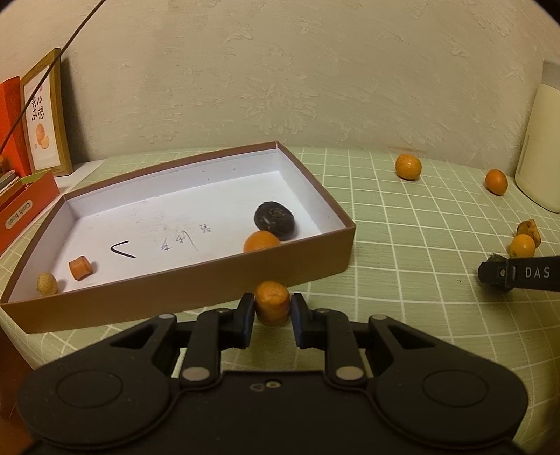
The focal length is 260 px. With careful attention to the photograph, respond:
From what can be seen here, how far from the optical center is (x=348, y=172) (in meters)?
0.356

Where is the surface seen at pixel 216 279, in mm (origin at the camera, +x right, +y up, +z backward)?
(-39, -29, -175)

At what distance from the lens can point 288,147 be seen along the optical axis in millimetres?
435

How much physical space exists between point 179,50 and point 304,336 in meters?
0.517

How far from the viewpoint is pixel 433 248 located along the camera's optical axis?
0.225 meters

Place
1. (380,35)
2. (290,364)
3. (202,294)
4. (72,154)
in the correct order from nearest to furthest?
(290,364), (202,294), (380,35), (72,154)

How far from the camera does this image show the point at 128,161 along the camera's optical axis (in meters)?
0.461

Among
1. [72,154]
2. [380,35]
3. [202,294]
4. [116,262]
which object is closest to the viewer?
[202,294]

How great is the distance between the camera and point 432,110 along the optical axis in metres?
0.359

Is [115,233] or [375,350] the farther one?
[115,233]

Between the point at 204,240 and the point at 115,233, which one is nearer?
the point at 204,240

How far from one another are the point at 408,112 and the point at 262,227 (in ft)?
1.162

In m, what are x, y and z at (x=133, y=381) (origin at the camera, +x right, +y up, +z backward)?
(-0.035, -0.036, -0.051)

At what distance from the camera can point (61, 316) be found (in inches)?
6.12

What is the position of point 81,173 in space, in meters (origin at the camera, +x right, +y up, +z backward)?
(-0.467, 0.155, -0.491)

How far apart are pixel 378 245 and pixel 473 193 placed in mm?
226

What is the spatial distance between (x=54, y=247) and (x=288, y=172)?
32.5cm

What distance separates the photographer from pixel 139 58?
388 millimetres

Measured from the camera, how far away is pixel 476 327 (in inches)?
5.93

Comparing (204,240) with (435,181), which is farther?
(435,181)

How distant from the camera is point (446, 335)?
0.499 ft

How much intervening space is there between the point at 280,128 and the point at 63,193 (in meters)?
0.470

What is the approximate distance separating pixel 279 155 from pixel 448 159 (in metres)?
0.337
